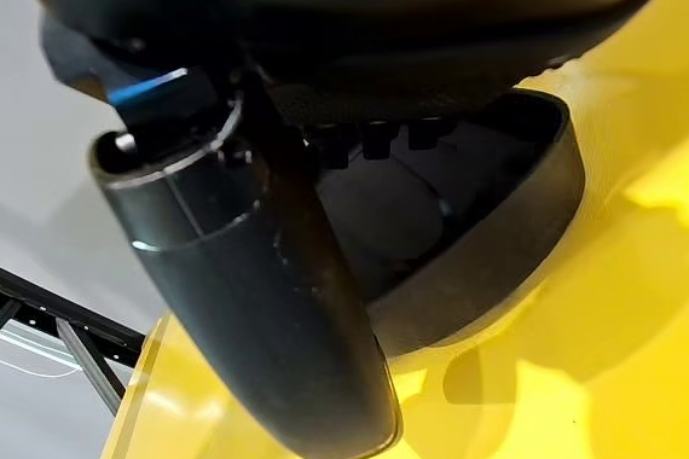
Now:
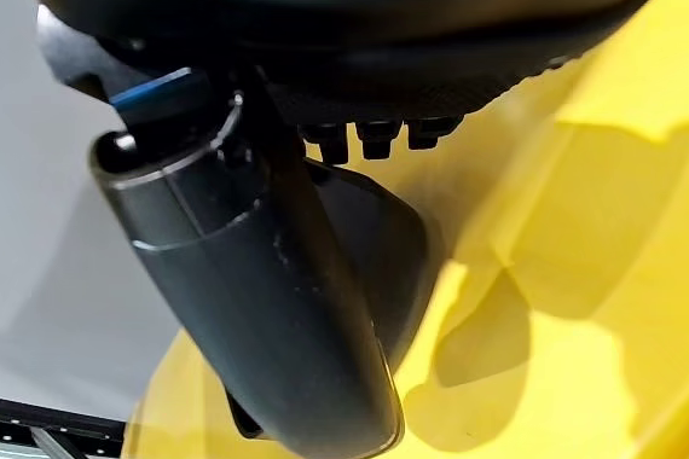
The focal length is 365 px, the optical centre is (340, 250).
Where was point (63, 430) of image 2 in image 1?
[86, 328]
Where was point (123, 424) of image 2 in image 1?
[143, 337]
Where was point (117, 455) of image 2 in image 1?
[132, 365]
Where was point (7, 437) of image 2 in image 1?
[33, 322]
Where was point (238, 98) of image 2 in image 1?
on the gripper
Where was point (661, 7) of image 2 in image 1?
out of view
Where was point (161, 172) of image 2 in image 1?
on the gripper
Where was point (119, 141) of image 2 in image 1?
on the gripper
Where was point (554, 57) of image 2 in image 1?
on the gripper
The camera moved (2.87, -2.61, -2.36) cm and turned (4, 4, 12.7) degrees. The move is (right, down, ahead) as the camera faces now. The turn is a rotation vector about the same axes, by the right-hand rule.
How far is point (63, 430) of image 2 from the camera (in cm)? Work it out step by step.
Match in image 1: (86, 328)
Lens distortion: small
Without the rotation = (86, 328) rotated by (-4, -4, -12.7) degrees = (68, 421)
Shift in y = 421 - 430 = -9 px, too small to triangulate
Estimated depth: about 59.5 cm
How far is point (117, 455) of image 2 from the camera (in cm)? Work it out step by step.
Match in image 1: (132, 365)
Lens distortion: small
Without the rotation = (132, 365) rotated by (-4, -4, -12.7) degrees = (126, 449)
Shift in x = 126 - 117 = 9 px, too small to triangulate
Estimated depth: about 64.9 cm
